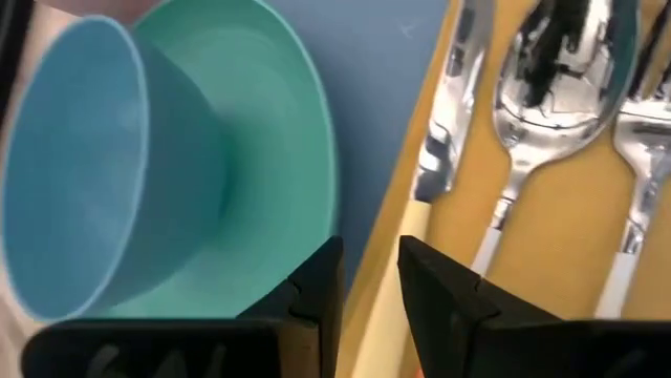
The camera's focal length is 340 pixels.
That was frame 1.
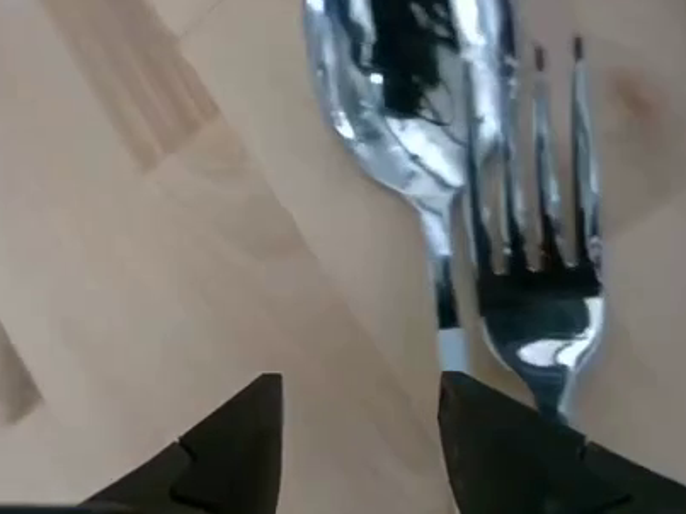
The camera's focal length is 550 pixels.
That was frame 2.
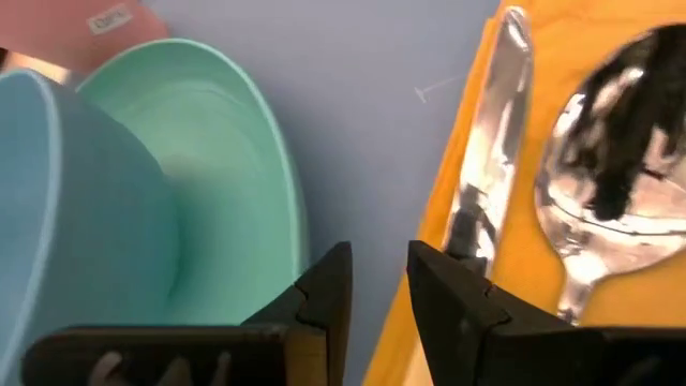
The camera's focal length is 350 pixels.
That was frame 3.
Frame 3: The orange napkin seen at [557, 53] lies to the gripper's right.
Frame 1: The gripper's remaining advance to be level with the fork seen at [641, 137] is 16mm.
